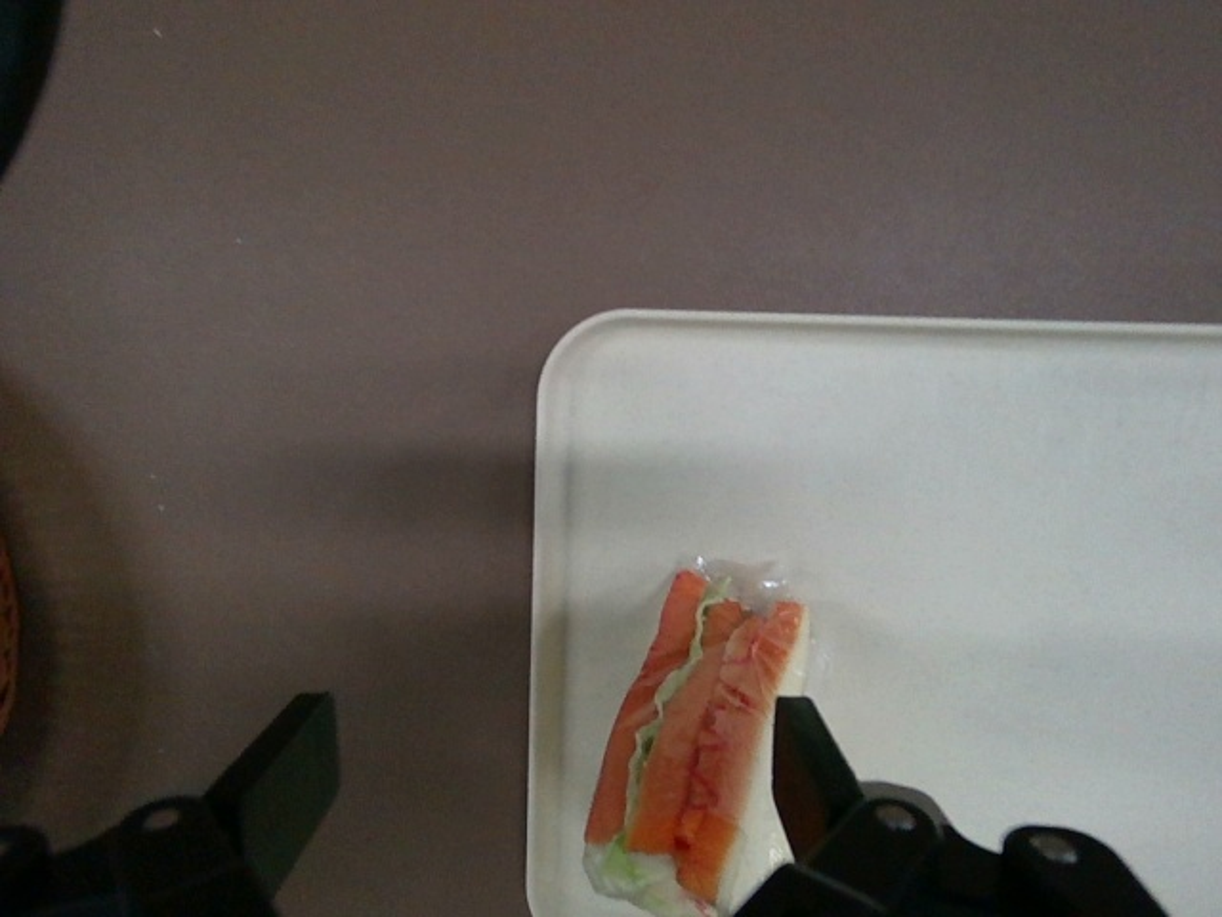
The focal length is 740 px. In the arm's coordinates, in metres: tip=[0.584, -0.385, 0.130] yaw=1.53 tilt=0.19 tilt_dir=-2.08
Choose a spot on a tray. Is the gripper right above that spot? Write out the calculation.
Tray: pixel (953, 497)
Spot straight below the gripper: (639, 574)
Error right in the picture ≈ 0.116 m
Error up in the picture ≈ 0.031 m
Picture right, in the arm's axes = (cos(yaw), sin(yaw)) = (cos(1.53), sin(1.53)) = (0.041, 0.999)
Picture up, in the arm's axes = (-sin(yaw), cos(yaw)) = (-0.999, 0.041)
Move = error right × picture right + error up × picture up = 0.116 × (0.041, 0.999) + 0.031 × (-0.999, 0.041) = (-0.026, 0.117) m
New position = tip + move = (0.584, -0.385) + (-0.026, 0.117) = (0.558, -0.268) m
Length of the move = √((-0.026)² + 0.117²) = 0.120 m
Lined up (within 0.02 m)? 0.120 ≥ 0.02, so no
